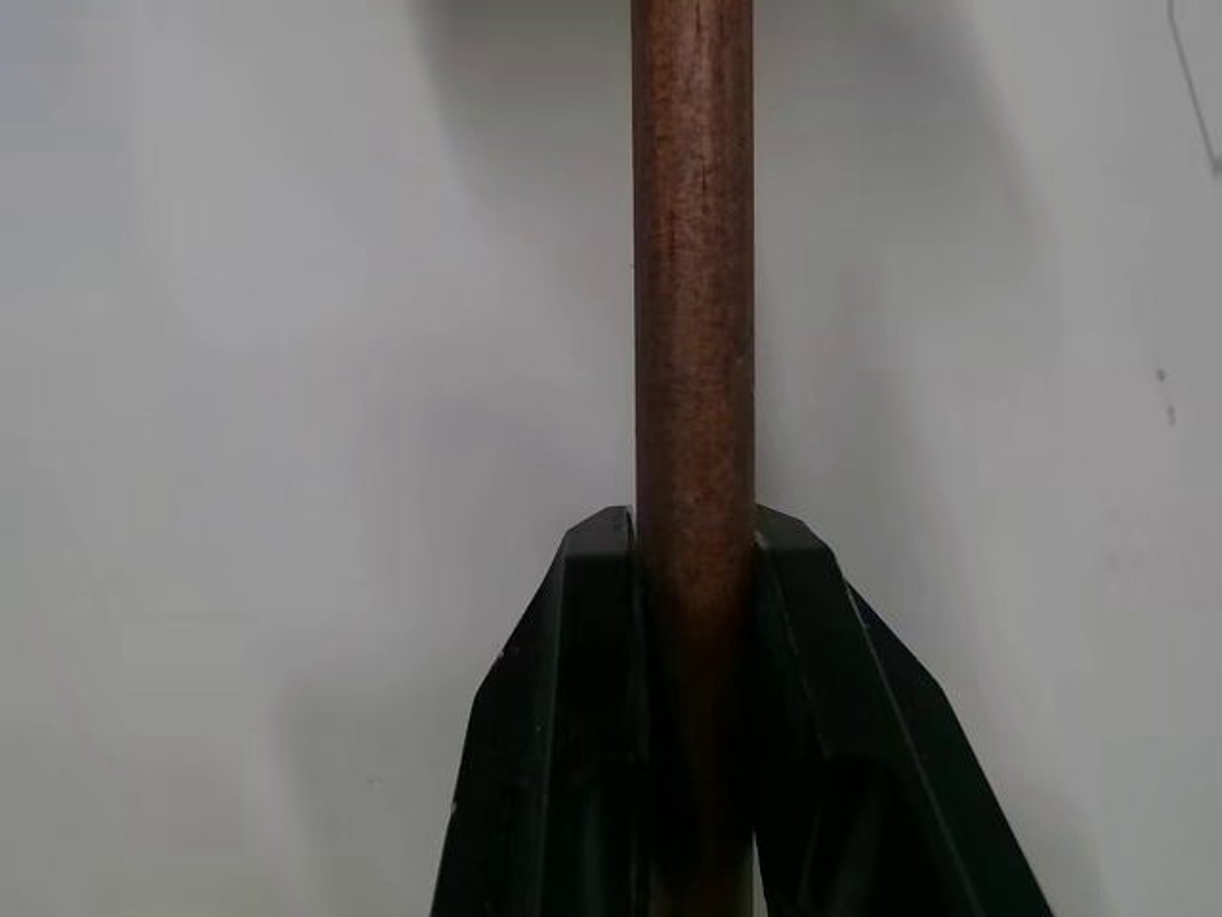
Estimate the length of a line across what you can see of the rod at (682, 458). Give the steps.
True size ≈ 1.2 cm
Edges: (636, 458), (754, 458)
Apparent size = 754 - 636 = 118 px
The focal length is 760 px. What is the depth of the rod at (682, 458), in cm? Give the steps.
Distance = focal length · true size / apparent size = 760 · 1.2 / 118 = 7.7 cm
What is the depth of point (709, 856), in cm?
7.2
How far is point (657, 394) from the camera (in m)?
0.073
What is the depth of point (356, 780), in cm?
10.7
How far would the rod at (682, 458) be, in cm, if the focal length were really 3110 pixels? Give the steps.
Distance = focal length · true size / apparent size = 3110 · 1.2 / 118 = 31.6 cm
